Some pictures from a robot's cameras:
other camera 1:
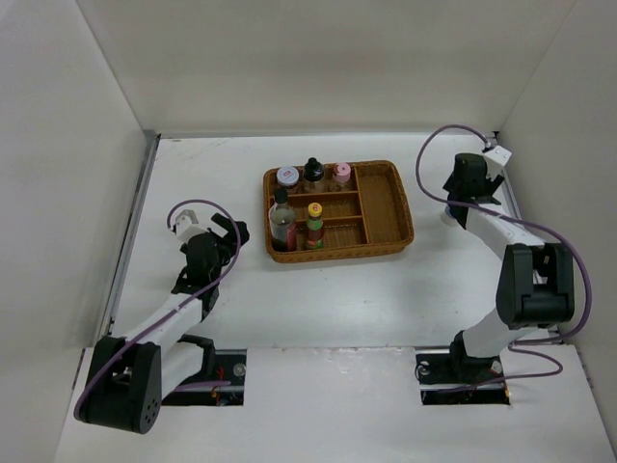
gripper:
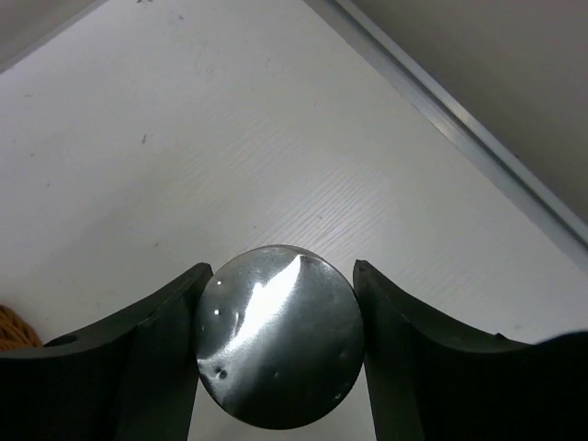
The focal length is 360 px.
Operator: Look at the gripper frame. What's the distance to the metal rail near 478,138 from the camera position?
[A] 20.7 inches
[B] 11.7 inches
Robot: [B]
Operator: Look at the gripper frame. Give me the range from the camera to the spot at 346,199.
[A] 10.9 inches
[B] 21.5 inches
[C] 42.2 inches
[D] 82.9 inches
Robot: [A]
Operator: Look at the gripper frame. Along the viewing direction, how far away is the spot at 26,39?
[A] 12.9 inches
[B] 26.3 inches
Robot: [A]
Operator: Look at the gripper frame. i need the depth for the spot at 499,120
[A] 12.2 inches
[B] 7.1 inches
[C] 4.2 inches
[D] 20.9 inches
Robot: [A]
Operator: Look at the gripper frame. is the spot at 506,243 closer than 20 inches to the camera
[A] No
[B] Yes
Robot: [B]
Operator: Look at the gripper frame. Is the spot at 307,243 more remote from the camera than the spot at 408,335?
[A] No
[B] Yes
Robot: [B]
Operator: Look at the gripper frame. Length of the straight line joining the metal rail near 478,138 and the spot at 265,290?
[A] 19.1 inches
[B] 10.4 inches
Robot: [B]
